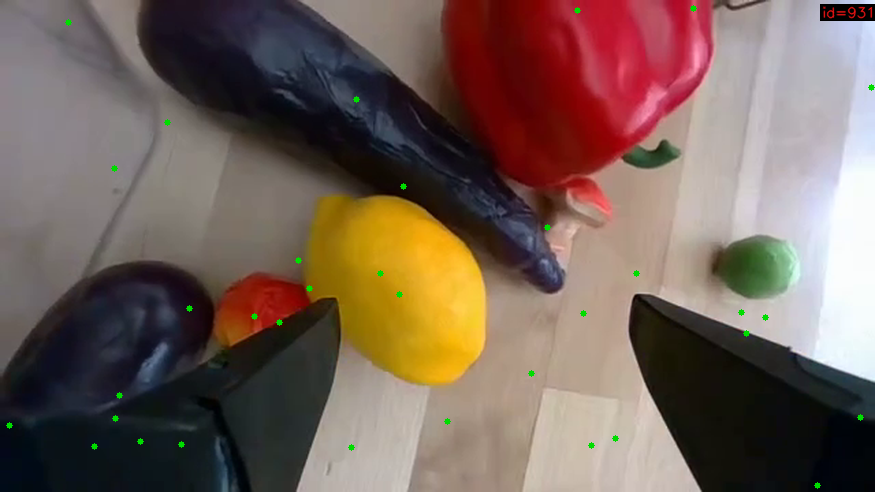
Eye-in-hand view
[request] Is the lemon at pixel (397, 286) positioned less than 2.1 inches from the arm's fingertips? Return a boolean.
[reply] true
